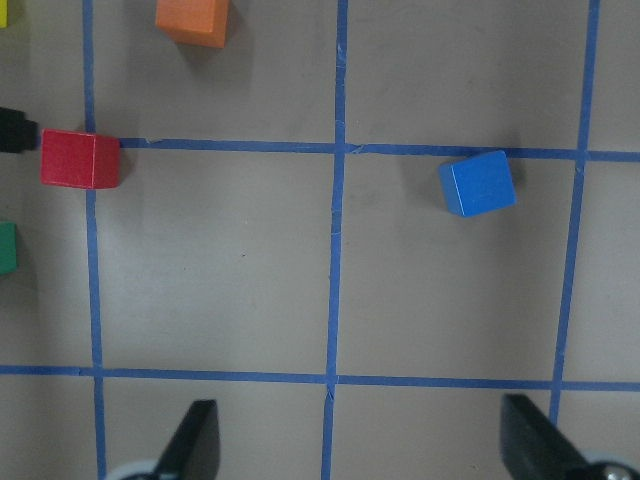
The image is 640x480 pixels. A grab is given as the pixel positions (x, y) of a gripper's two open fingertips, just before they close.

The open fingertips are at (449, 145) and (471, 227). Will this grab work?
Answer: Yes

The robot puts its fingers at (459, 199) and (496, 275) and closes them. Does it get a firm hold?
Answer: No

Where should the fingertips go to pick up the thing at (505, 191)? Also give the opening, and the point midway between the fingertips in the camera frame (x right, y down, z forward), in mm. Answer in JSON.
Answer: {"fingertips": [[463, 149], [486, 214]], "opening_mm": 66, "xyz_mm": [142, -51, 439]}

